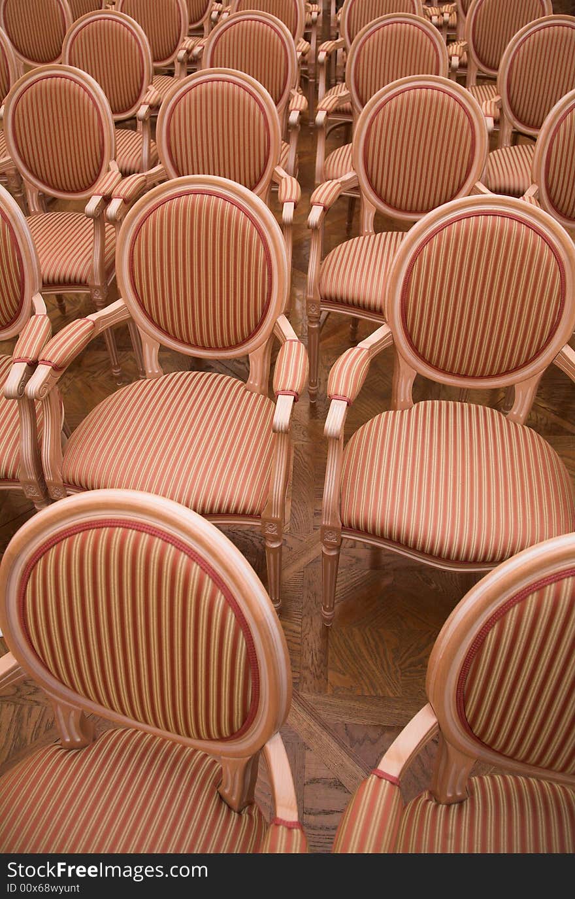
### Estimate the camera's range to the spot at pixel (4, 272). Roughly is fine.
The camera is 2.5 m from the spot at pixel (4, 272).

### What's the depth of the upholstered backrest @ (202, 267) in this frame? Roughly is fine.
Estimated at 2.4 m.

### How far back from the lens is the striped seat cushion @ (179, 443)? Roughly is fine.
2.3 m, roughly.

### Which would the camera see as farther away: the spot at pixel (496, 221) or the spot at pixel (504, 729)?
Probably the spot at pixel (496, 221).

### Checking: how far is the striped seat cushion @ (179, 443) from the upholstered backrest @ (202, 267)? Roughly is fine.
Roughly 0.5 m in a straight line.

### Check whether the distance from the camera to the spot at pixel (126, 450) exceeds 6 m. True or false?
False.

